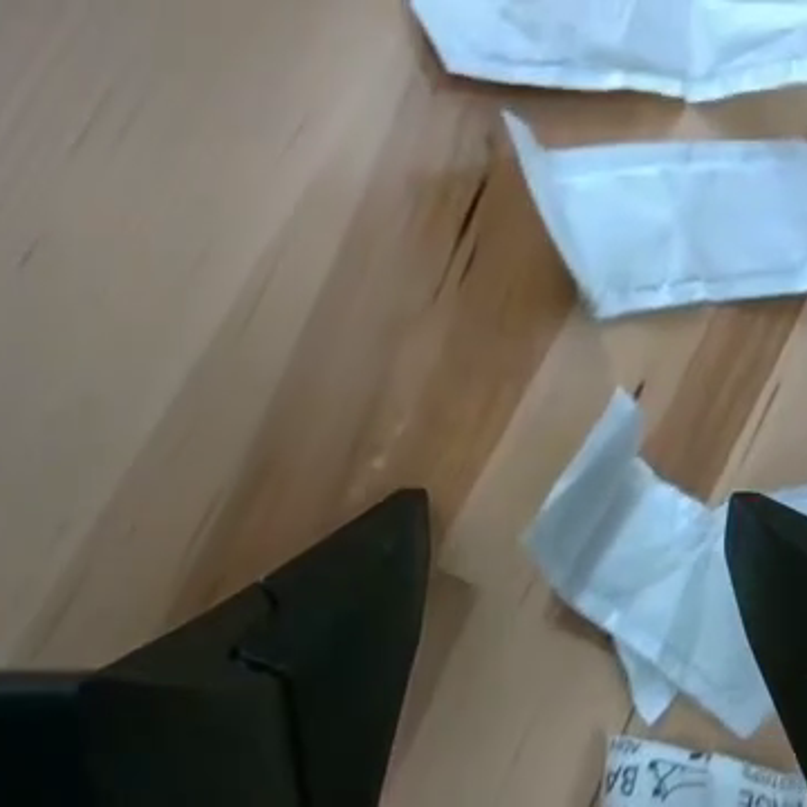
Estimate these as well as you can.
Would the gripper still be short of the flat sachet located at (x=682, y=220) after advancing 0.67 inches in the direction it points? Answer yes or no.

Yes

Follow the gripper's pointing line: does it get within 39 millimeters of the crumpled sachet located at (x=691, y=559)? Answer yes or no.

Yes

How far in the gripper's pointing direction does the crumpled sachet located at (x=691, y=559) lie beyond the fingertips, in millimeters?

14 millimeters

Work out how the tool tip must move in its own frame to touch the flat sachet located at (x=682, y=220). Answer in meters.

Right by 0.018 meters, up by 0.044 meters, forward by 0.029 meters

